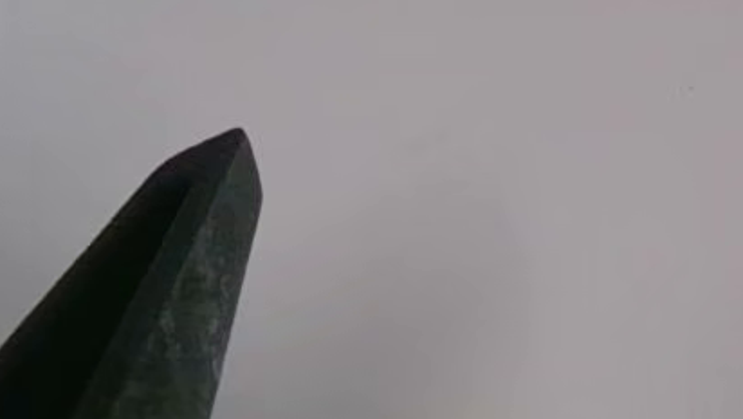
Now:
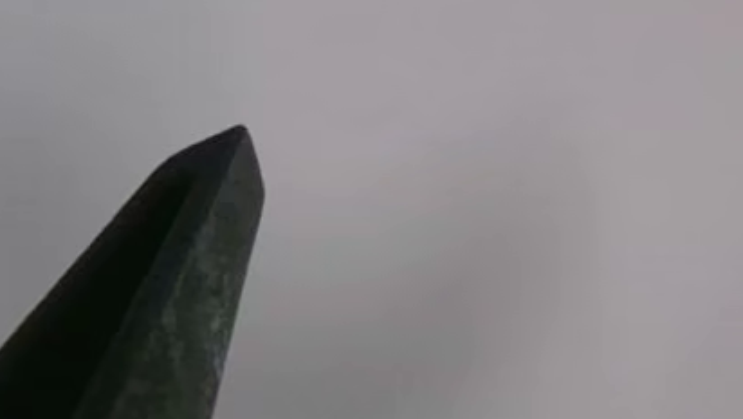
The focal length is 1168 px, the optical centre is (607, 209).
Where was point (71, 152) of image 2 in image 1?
[111, 182]
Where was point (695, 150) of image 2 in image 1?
[701, 182]
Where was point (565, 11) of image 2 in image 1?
[579, 54]
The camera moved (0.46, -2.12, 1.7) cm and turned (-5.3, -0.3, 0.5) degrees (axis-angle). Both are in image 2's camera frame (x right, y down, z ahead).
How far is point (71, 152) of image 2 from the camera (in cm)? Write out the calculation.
In image 1: (111, 182)
Lens distortion: small
Without the rotation = (111, 182) rotated by (5.3, 0.3, -0.5) degrees = (114, 78)
Parallax in y = 78 - 152 = -74 px
Pixels from centre = 78 - 209 = -131 px
Depth = (focal length * move down - pixels from centre * move ahead) / parallax = (1168 * (-2.12) - (-131) * 1.7) / (-74) = (-2476.16 - (-222.7)) / (-74) = -2253.46 / (-74) = 30.5 cm
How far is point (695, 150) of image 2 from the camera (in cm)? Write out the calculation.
In image 1: (701, 182)
Lens distortion: small
Without the rotation = (701, 182) rotated by (5.3, 0.3, -0.5) degrees = (707, 72)
Parallax in y = 72 - 150 = -78 px
Pixels from centre = 72 - 209 = -137 px
Depth = (focal length * move down - pixels from centre * move ahead) / parallax = (1168 * (-2.12) - (-137) * 1.7) / (-78) = (-2476.16 - (-232.9)) / (-78) = -2243.26 / (-78) = 28.8 cm
